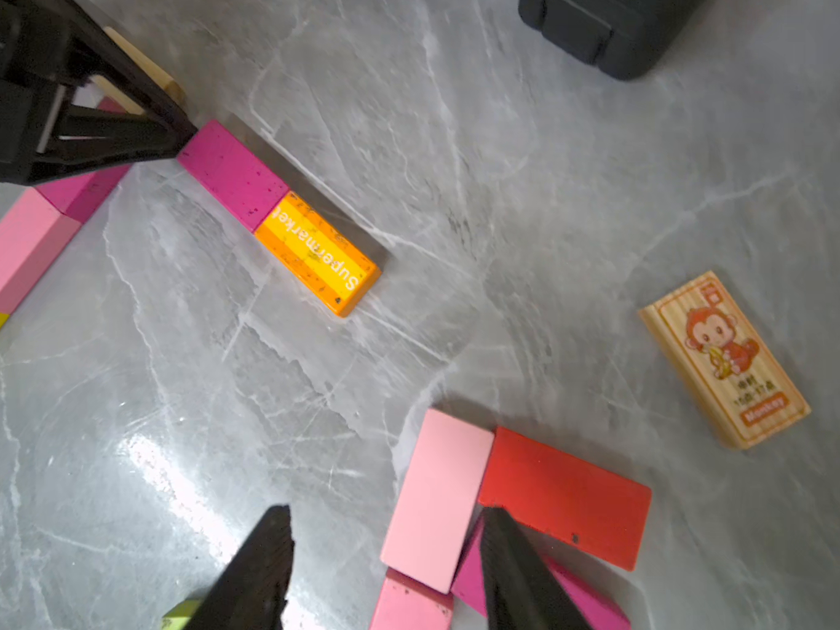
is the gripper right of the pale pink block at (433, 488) Nope.
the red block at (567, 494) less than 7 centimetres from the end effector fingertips Nope.
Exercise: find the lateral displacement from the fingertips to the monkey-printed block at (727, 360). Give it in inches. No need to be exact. 5 inches to the right.
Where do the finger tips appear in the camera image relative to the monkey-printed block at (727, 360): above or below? The finger tips appear below the monkey-printed block at (727, 360) in the camera image.
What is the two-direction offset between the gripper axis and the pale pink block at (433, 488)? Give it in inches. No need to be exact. 1 inch to the right, 2 inches down.
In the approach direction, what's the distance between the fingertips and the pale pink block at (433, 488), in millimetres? 57 millimetres.
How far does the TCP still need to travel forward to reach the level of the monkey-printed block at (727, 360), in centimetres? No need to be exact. 7 centimetres.
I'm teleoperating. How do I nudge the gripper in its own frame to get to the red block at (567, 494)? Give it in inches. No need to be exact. You'd move 3 inches to the right, 2 inches down and 2 inches forward.
